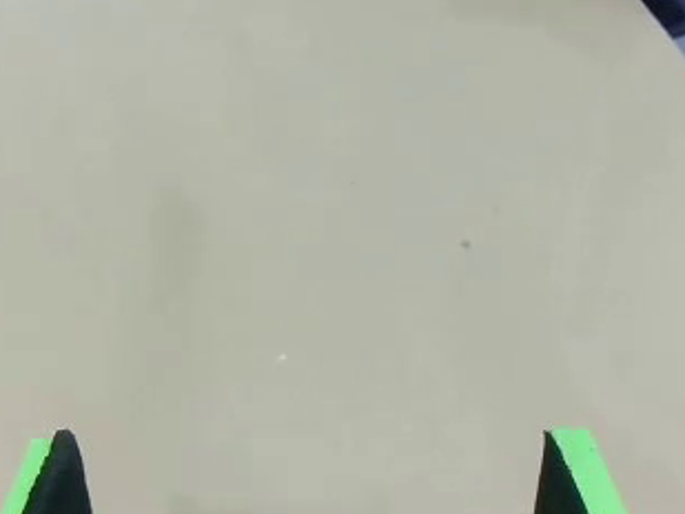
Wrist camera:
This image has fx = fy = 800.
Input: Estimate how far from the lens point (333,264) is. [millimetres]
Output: 465 millimetres
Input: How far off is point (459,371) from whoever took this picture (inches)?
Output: 17.8 inches
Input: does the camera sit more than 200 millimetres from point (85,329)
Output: yes
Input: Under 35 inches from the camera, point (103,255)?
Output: yes
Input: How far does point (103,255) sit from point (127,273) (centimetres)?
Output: 1.9 centimetres
